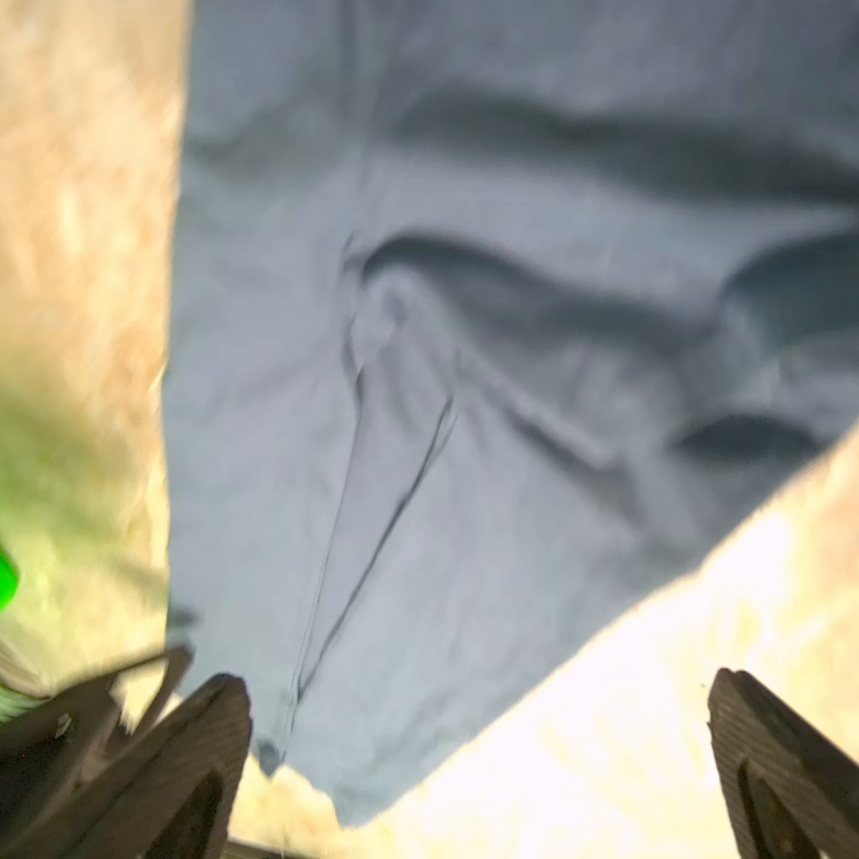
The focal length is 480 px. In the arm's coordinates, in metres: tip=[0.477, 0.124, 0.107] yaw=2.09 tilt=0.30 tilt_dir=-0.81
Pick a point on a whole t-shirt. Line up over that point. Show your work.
Whole t-shirt: at (574, 248)
Spot straight below the gripper: (556, 418)
Error right in the image ≈ 0.000 m
Error up in the image ≈ 0.059 m
Image right, in the arm's axes = (cos(yaw), sin(yaw)) = (cos(2.09), sin(2.09)) = (-0.496, 0.868)
Image up, in the arm's axes = (-sin(yaw), cos(yaw)) = (-0.868, -0.496)
Move = error right × image right + error up × image up = 0.000 × (-0.496, 0.868) + 0.059 × (-0.868, -0.496) = (-0.051, -0.029) m
Goal = tip + move = (0.477, 0.124) + (-0.051, -0.029) = (0.426, 0.095) m
Distance to move = √((-0.051)² + (-0.029)²) = 0.059 m
Lined up before the move (within 0.02 m)? 0.059 ≥ 0.02, so no
